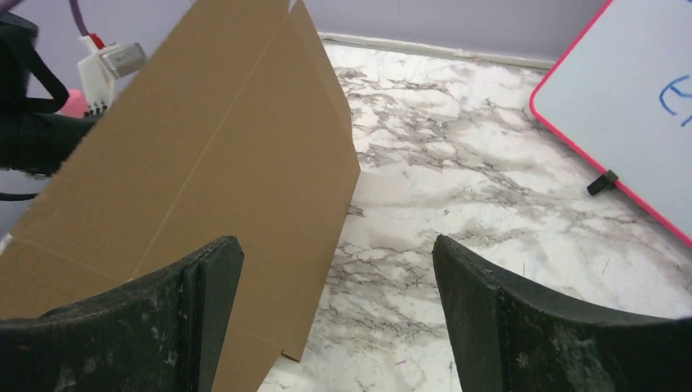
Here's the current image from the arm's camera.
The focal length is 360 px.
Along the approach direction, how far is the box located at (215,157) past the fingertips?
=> 9.5 cm
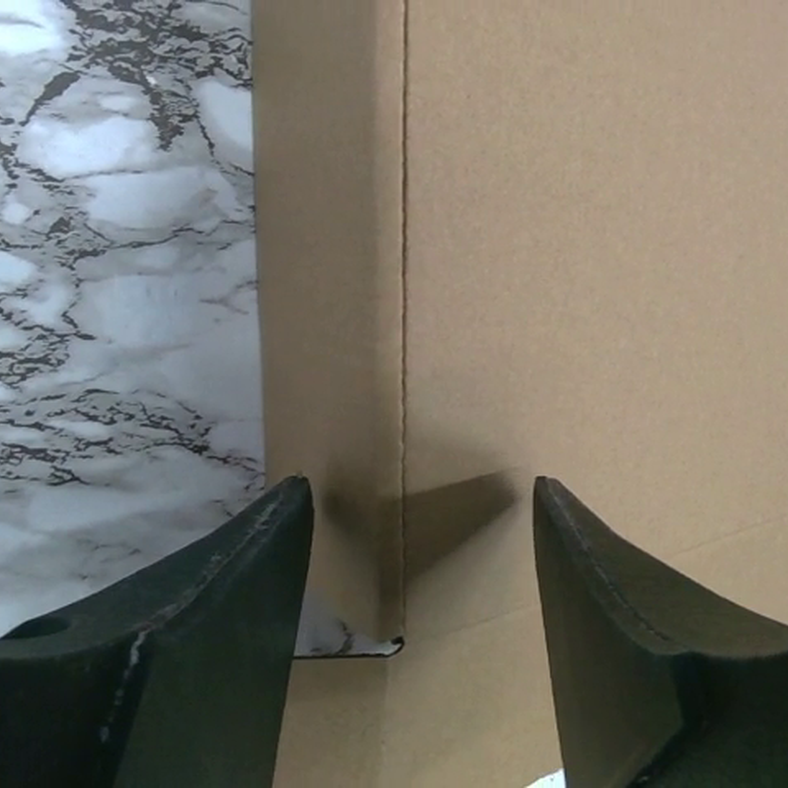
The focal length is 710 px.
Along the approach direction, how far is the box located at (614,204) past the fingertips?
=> 5.2 cm
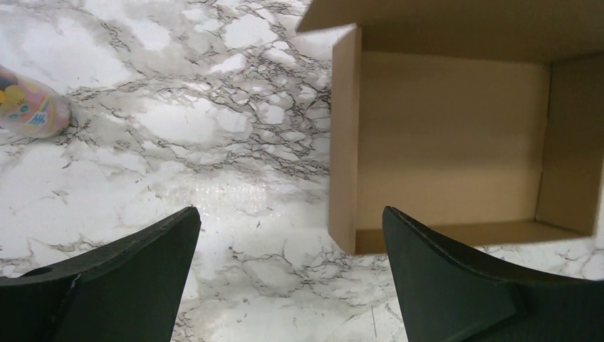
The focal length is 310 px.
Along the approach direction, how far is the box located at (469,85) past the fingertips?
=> 19.5 cm
